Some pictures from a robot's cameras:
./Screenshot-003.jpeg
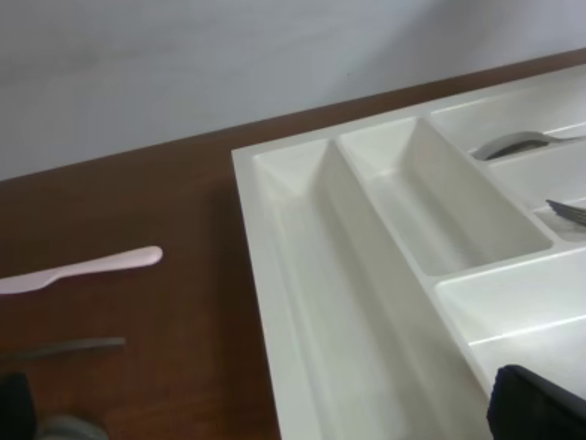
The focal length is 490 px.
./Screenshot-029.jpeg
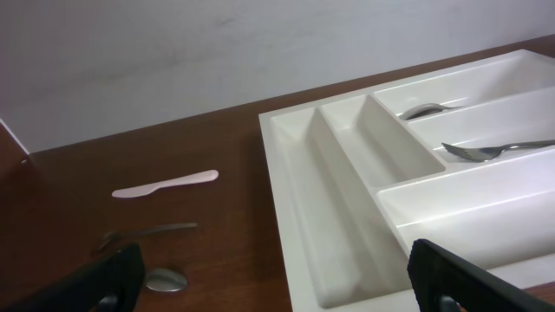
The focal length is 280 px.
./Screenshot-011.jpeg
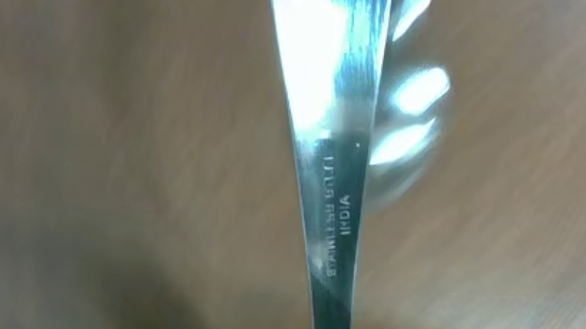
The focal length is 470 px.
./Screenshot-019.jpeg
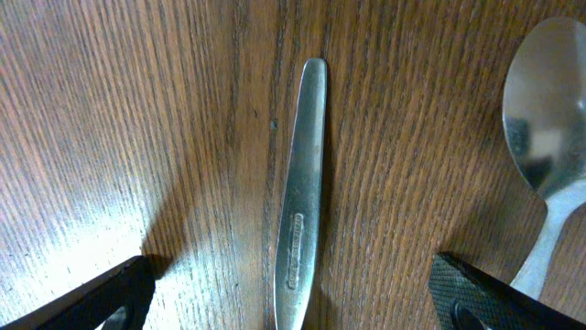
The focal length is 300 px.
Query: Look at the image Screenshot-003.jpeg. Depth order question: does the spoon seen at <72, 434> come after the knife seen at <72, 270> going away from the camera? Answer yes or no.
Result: no
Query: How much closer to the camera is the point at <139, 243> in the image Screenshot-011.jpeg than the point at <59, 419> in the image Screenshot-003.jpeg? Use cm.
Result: 6.6 centimeters
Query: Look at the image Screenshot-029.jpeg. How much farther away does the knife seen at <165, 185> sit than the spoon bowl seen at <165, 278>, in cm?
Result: around 14.1 centimeters
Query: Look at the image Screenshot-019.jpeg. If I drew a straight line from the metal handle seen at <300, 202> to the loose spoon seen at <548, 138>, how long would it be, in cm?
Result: around 6.3 centimeters
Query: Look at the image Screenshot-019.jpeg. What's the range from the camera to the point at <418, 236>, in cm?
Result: around 9.3 centimeters
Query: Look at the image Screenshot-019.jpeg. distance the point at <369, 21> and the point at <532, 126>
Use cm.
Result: around 4.7 centimeters
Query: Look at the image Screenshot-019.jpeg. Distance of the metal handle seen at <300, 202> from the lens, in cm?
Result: around 8.1 centimeters
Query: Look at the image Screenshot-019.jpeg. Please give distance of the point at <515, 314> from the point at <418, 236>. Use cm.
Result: around 3.4 centimeters
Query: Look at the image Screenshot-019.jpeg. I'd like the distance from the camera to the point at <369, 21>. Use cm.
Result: around 7.0 centimeters
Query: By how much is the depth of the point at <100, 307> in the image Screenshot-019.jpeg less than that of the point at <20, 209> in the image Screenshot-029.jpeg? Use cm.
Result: 38.5 centimeters
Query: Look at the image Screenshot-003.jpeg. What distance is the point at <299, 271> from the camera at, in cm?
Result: around 37.0 centimeters
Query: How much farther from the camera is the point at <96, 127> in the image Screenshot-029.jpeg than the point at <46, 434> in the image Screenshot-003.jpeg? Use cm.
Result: 33.3 centimeters
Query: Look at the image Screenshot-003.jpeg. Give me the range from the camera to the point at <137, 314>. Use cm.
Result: around 35.8 centimeters
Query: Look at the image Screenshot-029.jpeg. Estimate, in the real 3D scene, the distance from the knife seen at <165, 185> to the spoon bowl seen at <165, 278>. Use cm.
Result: around 17.2 centimeters
